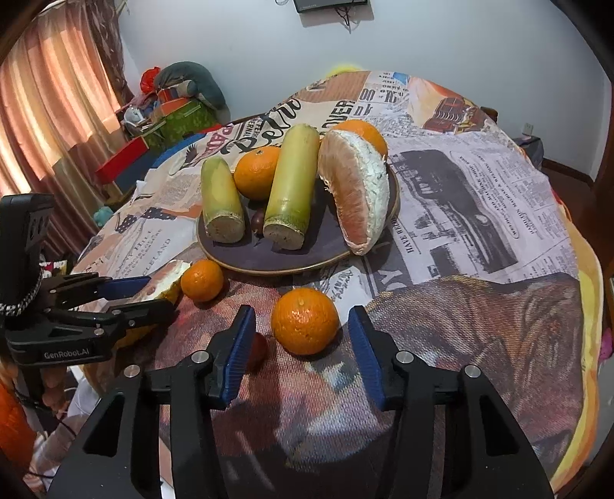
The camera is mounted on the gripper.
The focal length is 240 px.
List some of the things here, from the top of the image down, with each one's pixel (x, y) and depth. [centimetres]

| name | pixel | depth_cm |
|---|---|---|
| red plastic bag | [146, 82] | 125.9 |
| green box | [193, 117] | 132.4 |
| orange fruit | [367, 131] | 18.2 |
| peeled pomelo segment | [352, 170] | 14.0 |
| orange fruit | [254, 173] | 21.2 |
| green sugarcane piece | [222, 209] | 18.5 |
| green sugarcane piece | [287, 217] | 16.3 |
| dark plate | [324, 244] | 17.6 |
| orange fruit | [203, 280] | 15.6 |
| orange fruit | [304, 321] | 11.6 |

